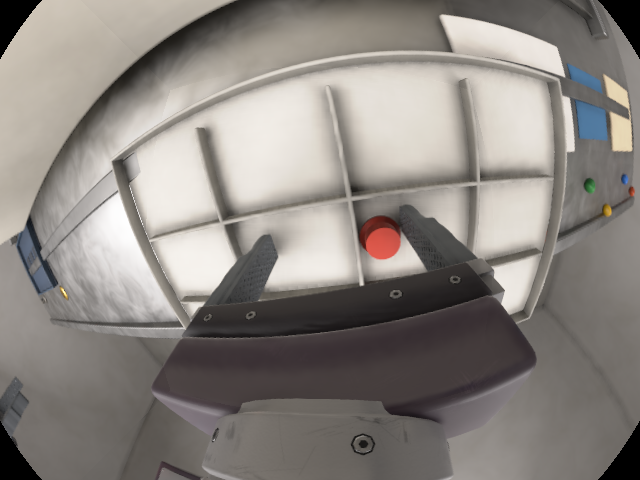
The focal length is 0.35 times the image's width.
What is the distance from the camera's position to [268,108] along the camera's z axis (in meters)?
0.149

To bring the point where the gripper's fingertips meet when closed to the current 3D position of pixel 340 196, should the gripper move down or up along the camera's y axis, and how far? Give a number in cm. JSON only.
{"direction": "up", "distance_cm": 2.7}

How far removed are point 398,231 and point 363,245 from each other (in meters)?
0.032

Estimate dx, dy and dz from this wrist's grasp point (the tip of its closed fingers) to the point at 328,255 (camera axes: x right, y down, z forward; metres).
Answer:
(-0.006, 0.020, 0.014)

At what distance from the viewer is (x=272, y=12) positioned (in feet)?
0.409

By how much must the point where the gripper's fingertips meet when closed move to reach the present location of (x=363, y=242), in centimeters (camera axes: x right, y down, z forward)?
(2.4, 0.8, 0.1)

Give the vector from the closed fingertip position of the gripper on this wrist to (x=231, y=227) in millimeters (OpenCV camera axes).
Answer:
(-94, -5, 6)

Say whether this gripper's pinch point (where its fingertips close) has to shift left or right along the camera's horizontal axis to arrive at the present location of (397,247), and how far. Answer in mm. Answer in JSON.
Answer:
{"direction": "right", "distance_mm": 49}

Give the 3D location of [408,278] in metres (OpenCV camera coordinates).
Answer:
(0.030, 0.013, 0.071)

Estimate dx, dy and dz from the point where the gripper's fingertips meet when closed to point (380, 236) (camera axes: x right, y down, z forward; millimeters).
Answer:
(33, 3, -18)

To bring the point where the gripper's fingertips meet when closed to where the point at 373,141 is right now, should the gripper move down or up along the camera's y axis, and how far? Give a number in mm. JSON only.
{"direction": "up", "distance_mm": 69}

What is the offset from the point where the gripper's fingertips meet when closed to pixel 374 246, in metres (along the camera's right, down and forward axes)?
(0.030, 0.011, -0.014)

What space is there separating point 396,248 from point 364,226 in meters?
0.032

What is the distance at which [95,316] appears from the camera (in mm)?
318

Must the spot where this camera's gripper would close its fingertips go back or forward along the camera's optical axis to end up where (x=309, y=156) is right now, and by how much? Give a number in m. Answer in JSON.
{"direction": "back", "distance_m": 0.021}

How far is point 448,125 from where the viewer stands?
0.140 metres

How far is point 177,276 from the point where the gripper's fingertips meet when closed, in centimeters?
20.1

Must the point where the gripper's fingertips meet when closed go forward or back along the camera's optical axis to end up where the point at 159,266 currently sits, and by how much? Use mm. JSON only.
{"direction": "forward", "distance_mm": 39}

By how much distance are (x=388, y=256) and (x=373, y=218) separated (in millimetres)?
33

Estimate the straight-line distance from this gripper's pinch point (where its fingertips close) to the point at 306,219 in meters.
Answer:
0.027
